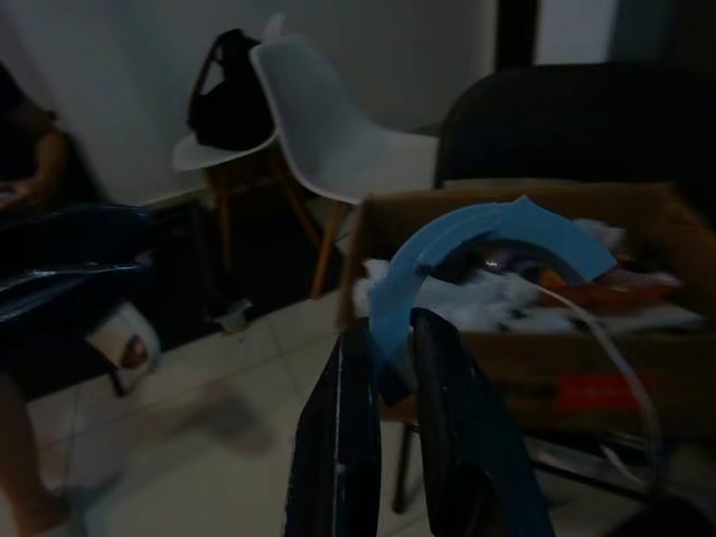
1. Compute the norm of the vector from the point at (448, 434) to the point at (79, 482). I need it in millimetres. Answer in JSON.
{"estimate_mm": 1207}
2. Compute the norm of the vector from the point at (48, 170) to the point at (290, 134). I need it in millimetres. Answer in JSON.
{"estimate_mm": 579}
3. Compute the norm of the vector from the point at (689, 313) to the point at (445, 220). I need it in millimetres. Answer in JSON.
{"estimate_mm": 526}
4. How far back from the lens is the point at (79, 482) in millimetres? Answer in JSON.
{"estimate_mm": 990}
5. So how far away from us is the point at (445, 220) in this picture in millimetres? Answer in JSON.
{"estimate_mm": 100}
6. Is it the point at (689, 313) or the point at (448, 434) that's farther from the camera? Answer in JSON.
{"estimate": "point at (689, 313)"}
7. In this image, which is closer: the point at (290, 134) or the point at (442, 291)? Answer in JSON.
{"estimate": "point at (442, 291)"}
